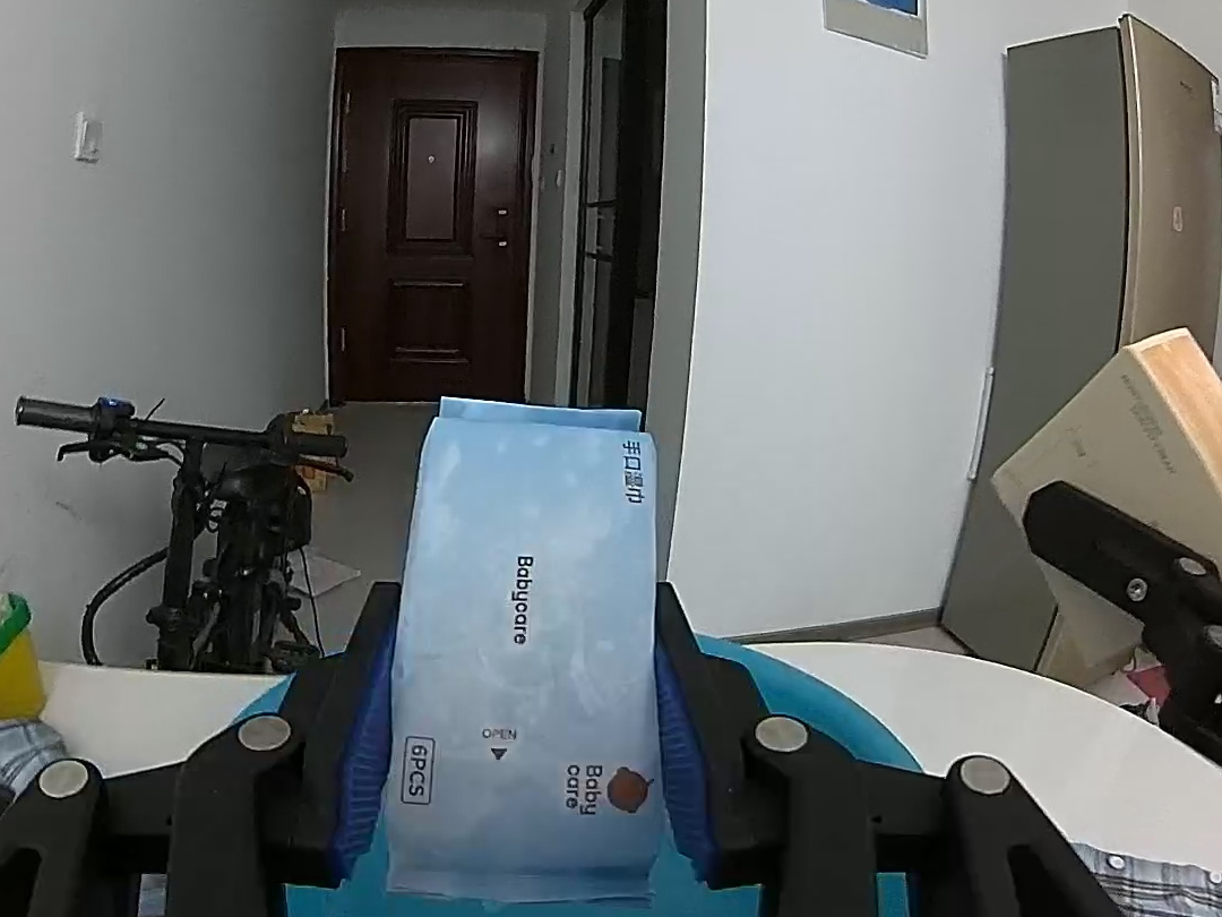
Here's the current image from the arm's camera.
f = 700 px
If the light-blue Babycare wipes pack and the bicycle were slid sideways until both sat on one line of sight from the camera, which would block the view of the other, the bicycle or the light-blue Babycare wipes pack?
The light-blue Babycare wipes pack
Advising a photographer using on-camera flash on two matching objects: which risks being overexposed, the light-blue Babycare wipes pack or the bicycle?
The light-blue Babycare wipes pack
Which direction, left or right as seen by the camera, moves the bicycle horizontally farther from the light-blue Babycare wipes pack?
Left
Between the bicycle and the image centre, which has the smaller pixel x-coordinate, the centre or the object?
The object
